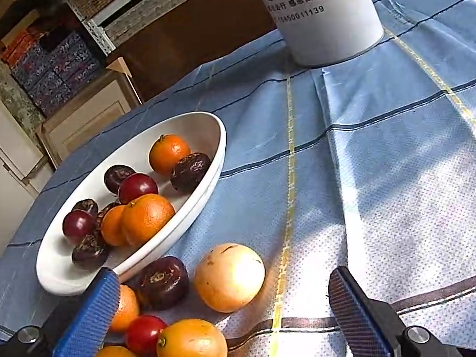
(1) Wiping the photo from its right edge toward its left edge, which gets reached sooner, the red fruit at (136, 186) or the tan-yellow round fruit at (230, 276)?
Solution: The tan-yellow round fruit.
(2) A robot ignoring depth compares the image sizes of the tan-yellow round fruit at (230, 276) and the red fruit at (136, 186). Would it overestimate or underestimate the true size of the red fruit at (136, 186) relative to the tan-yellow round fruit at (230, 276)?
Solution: Underestimate.
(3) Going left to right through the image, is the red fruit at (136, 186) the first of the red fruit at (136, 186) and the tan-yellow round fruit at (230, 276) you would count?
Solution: Yes.
